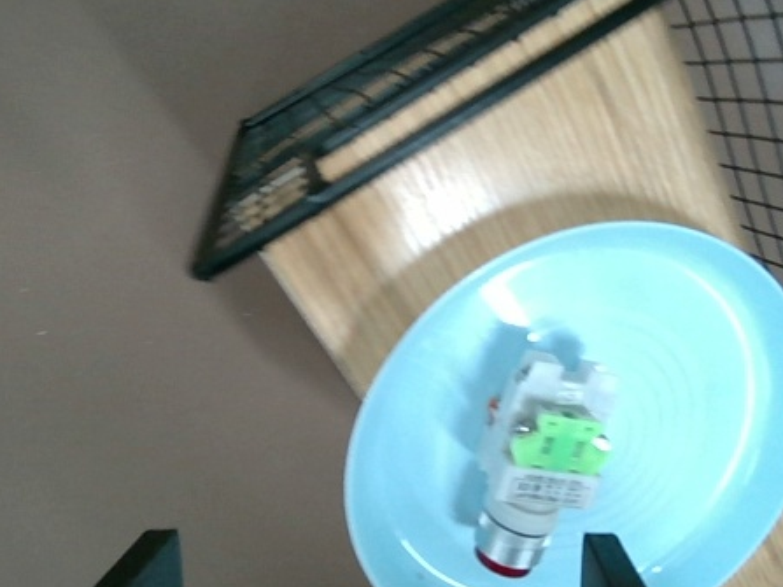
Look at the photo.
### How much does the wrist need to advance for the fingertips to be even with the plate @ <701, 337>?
Something like 9.8 cm.

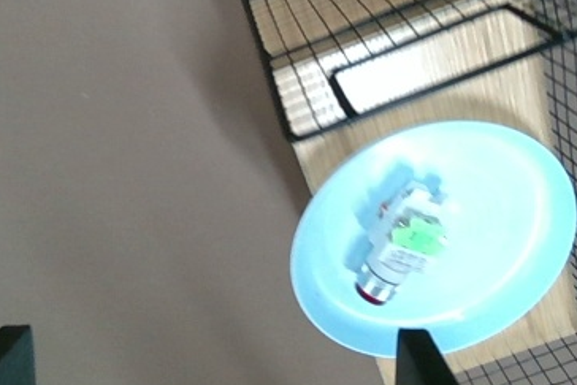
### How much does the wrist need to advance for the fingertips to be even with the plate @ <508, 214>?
Something like 23.5 cm.

